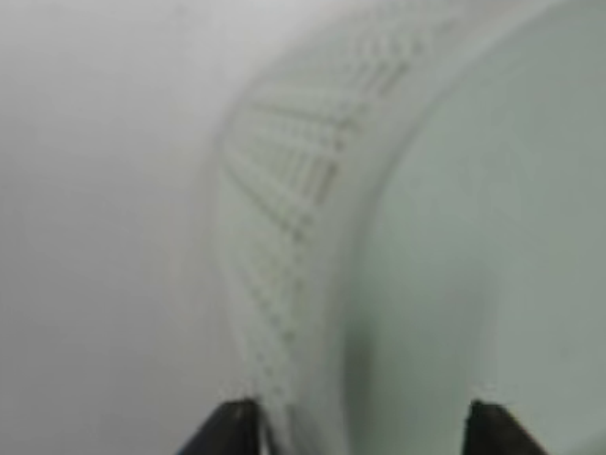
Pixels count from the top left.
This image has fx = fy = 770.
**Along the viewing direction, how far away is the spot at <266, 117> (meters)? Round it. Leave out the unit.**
0.16

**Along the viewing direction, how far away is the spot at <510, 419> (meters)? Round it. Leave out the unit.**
0.11

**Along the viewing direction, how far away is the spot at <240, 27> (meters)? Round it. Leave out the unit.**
0.15

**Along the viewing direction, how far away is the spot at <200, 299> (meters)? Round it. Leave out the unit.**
0.16

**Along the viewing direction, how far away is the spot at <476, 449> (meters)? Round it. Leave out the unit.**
0.10

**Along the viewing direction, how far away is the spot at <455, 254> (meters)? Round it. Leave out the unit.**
0.19

